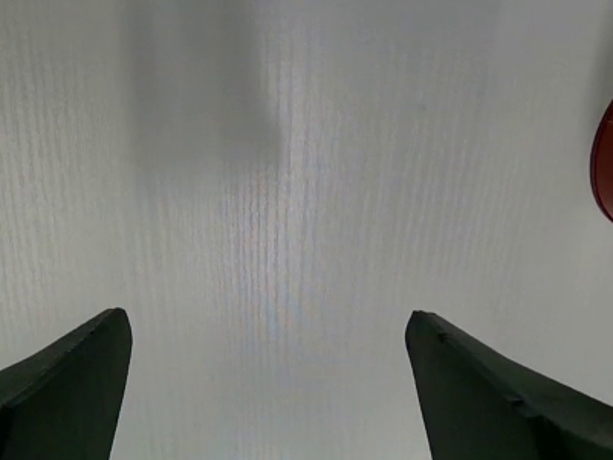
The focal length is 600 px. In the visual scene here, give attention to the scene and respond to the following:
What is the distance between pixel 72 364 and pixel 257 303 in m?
0.145

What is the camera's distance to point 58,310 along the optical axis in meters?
0.230

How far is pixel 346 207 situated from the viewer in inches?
9.55

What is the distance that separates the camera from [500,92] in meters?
0.240

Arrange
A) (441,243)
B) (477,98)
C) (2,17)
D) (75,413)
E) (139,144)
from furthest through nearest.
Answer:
(441,243) > (477,98) > (139,144) > (2,17) > (75,413)

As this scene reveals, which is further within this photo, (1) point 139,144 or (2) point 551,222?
(2) point 551,222

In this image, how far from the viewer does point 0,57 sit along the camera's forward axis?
194mm

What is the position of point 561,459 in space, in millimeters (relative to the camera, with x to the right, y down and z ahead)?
(32, 29, 74)

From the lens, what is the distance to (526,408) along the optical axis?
87 millimetres

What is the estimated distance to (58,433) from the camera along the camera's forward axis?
0.099 m

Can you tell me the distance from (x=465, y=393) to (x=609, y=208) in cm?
19.2

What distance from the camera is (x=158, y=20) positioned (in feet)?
0.661

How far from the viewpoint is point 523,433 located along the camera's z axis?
0.280ft

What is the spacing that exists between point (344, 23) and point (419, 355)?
0.416 ft

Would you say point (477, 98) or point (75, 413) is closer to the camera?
point (75, 413)

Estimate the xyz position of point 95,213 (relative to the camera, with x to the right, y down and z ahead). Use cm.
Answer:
(-7.9, -0.6, 22.0)

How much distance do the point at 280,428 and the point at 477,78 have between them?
176mm

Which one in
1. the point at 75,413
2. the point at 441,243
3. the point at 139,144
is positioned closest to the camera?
the point at 75,413

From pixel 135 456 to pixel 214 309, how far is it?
0.082 metres

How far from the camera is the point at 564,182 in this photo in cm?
26.3

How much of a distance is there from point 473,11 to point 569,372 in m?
0.187

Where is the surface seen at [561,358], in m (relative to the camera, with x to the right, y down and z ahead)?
(0.128, 0.064, 0.300)

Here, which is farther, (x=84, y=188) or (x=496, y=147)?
(x=496, y=147)
